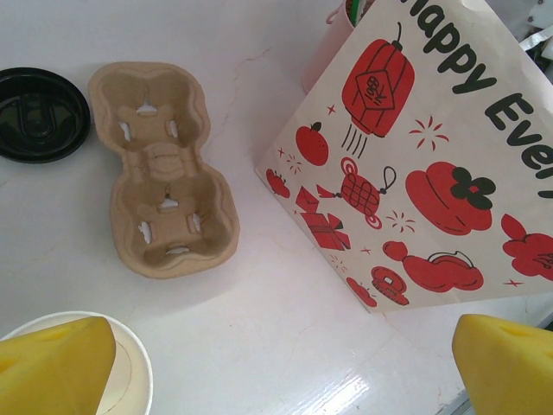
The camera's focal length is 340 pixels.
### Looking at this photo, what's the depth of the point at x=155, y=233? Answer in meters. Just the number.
0.322

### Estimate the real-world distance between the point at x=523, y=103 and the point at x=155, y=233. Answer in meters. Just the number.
0.293

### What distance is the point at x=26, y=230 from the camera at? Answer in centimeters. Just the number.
28.7

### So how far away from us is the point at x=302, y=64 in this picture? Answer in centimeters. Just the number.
47.3

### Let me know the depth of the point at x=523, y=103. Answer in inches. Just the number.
6.5

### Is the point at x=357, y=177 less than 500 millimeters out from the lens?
yes

